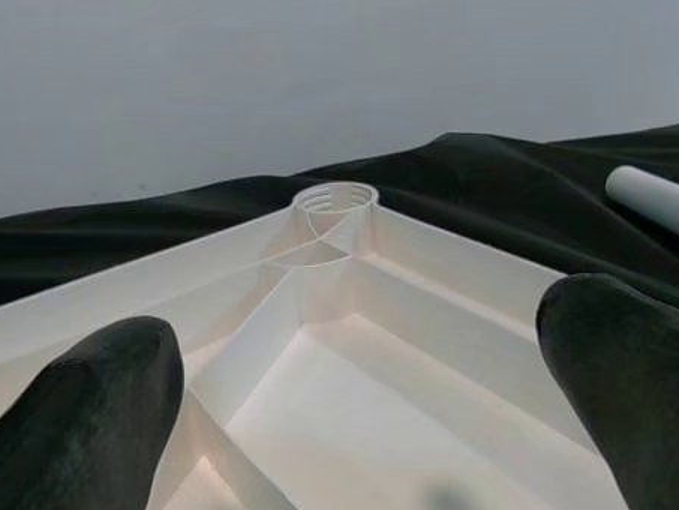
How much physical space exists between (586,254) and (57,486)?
35.1 cm

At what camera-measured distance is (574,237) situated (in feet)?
1.27

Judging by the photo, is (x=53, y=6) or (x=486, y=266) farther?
(x=53, y=6)

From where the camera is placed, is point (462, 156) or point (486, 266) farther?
point (462, 156)

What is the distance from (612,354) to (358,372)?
215 millimetres

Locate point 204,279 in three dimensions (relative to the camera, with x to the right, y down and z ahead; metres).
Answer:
(-0.074, 0.014, 0.337)

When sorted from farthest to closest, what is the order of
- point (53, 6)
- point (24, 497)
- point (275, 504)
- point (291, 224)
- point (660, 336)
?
1. point (53, 6)
2. point (291, 224)
3. point (275, 504)
4. point (660, 336)
5. point (24, 497)

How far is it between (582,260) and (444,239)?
0.09m

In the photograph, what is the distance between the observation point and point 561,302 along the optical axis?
0.10 metres

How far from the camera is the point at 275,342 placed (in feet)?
0.99

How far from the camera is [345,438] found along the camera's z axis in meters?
0.26

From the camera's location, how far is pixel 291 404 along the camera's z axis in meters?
0.28

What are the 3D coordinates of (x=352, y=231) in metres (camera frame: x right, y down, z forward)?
(0.008, -0.014, 0.361)

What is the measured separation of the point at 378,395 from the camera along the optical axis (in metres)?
0.28

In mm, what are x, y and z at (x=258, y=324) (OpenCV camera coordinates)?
(-37, 33, 286)

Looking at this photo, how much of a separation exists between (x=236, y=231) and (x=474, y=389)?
168 millimetres

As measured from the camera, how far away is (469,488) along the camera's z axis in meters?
0.23

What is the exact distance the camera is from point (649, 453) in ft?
0.25

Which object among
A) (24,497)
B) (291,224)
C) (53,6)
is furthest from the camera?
(53,6)

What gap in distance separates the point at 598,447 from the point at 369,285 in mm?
230

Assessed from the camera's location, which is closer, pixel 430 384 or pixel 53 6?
pixel 430 384

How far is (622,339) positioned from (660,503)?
21 millimetres

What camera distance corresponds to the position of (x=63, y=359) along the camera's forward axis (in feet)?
0.25
